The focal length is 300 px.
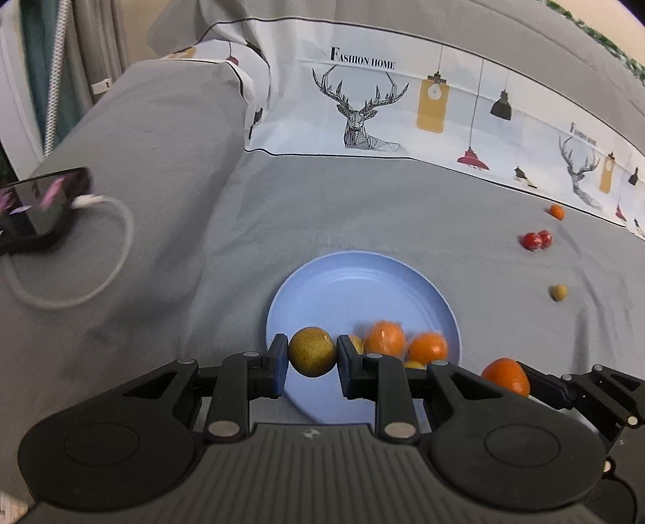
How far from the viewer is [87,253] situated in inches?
6.02

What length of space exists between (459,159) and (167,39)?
681 mm

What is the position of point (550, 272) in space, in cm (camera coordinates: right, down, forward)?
(38.8, 0.6, 38.3)

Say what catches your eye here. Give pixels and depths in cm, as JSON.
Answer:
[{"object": "grey sheet", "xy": [403, 210], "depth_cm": 42.9}, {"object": "blue plate", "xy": [319, 282], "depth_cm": 32.4}, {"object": "yellow-green fruit", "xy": [313, 352], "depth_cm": 12.6}]

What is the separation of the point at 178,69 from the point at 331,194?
0.961ft

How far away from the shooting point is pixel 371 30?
0.433m

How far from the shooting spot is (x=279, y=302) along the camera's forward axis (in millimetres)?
293

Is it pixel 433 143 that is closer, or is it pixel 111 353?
pixel 111 353

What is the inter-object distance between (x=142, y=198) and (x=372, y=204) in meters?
0.320

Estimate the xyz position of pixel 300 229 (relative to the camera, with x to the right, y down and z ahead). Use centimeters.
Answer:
(-1.8, -5.0, 38.4)

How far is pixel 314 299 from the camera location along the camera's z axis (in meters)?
0.314

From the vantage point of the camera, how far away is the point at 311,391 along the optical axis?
255mm

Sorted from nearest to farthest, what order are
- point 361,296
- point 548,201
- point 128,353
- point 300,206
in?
point 128,353 → point 361,296 → point 300,206 → point 548,201

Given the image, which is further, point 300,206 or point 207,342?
point 300,206

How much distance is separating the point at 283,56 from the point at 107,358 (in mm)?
559

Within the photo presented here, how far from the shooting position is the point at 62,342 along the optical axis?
0.404 ft

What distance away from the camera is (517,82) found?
0.450m

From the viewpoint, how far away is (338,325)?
0.302 metres
